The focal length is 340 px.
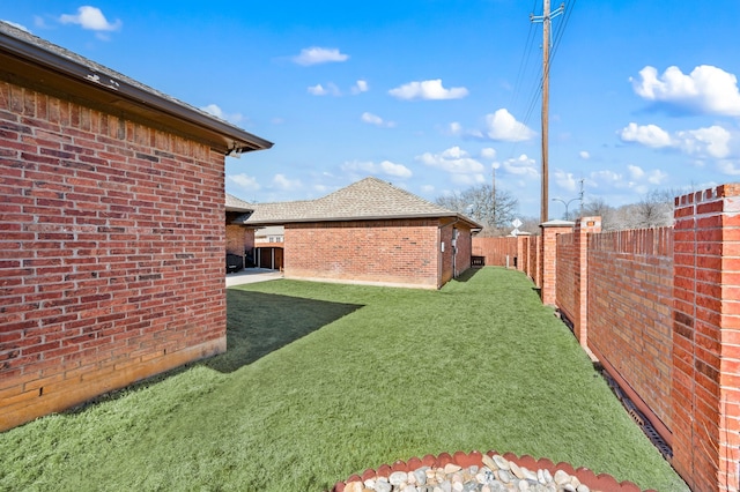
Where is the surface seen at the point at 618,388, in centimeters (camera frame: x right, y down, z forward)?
(280, 161, 381)

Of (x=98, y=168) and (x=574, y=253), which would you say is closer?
(x=98, y=168)

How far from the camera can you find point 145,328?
411 cm

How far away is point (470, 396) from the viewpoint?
12.3 feet

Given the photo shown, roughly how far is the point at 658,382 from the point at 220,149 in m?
5.86

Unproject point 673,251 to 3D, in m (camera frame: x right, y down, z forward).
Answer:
(2.29, 0.04, 2.55)

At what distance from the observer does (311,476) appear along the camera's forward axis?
8.17 ft

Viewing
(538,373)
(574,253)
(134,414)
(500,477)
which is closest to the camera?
(500,477)

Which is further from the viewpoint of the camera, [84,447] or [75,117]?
[75,117]

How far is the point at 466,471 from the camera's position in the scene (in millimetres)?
2492

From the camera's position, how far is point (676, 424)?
2424 millimetres

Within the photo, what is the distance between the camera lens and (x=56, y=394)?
10.8 feet

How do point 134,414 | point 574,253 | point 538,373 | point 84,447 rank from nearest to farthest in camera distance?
point 84,447 → point 134,414 → point 538,373 → point 574,253

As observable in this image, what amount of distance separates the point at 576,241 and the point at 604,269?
1542 millimetres

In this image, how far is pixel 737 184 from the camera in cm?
187

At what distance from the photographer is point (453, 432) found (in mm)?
3020

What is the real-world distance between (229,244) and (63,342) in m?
14.4

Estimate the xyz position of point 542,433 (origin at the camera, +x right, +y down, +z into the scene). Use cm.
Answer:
(153, 167, 300)

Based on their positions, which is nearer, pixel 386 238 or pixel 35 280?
pixel 35 280

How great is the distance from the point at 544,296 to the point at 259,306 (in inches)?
295

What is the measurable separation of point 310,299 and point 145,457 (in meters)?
7.19

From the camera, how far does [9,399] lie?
2.99 m

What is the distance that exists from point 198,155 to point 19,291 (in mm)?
2551
